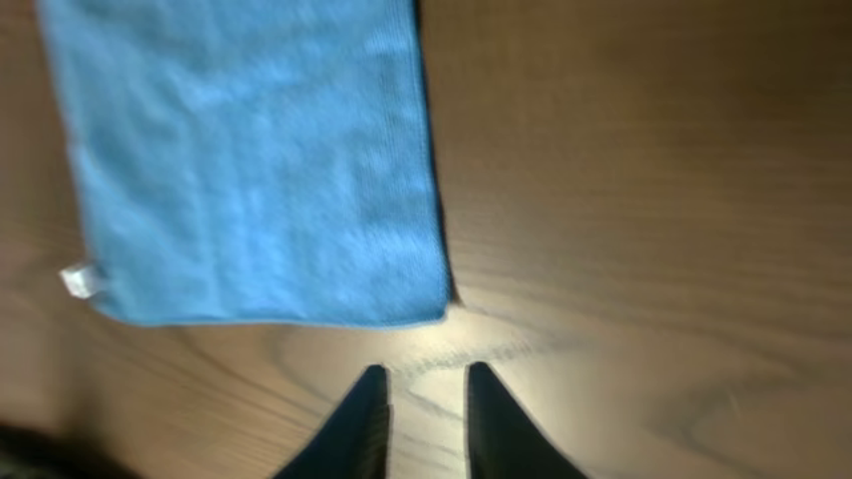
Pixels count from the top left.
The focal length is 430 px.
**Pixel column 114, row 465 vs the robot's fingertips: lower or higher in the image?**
lower

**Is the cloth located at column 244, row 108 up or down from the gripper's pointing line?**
up

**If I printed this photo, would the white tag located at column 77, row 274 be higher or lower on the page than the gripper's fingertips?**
higher

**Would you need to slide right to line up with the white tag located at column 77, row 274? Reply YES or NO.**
NO

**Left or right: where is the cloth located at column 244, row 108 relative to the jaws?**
left

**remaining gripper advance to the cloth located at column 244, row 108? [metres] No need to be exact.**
0.20 metres

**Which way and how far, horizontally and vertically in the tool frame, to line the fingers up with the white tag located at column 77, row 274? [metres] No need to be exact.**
left: 0.28 metres, down: 0.10 metres

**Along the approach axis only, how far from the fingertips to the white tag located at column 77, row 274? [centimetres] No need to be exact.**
23 centimetres

